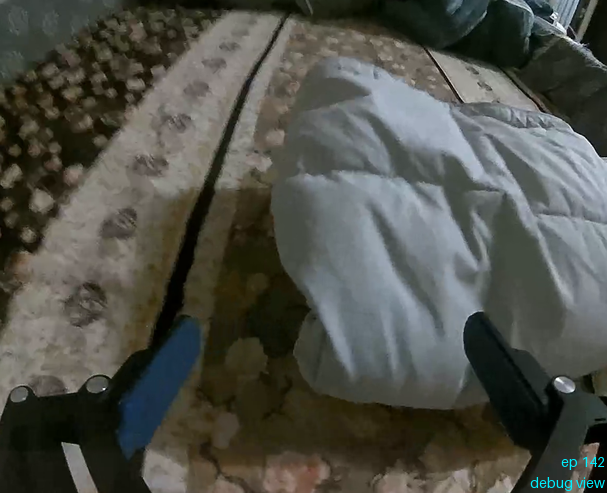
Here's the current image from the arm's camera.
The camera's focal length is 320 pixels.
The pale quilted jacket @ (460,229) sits 16.8 centimetres from the camera.
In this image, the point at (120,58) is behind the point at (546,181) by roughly 36.6 centimetres.
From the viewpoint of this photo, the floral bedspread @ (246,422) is 19.6 centimetres away.
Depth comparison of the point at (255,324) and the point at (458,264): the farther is the point at (255,324).
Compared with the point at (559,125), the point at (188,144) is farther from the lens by 13.1 centimetres.
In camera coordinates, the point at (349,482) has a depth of 17.2 centimetres.
